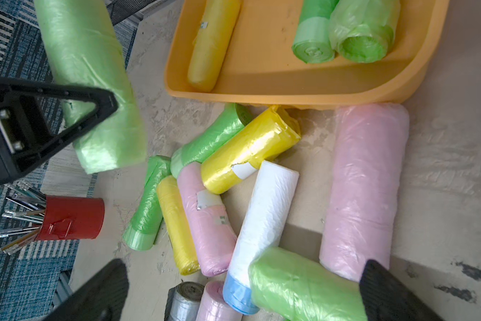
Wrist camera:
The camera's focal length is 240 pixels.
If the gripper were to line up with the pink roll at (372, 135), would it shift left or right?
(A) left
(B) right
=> (B) right
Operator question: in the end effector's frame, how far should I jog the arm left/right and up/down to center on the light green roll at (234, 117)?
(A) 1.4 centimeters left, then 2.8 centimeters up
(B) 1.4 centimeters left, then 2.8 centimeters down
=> (B) 1.4 centimeters left, then 2.8 centimeters down
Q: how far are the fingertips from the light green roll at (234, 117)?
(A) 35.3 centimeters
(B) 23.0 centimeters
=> (B) 23.0 centimeters
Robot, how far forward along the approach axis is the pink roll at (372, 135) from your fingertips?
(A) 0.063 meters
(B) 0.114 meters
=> (B) 0.114 meters
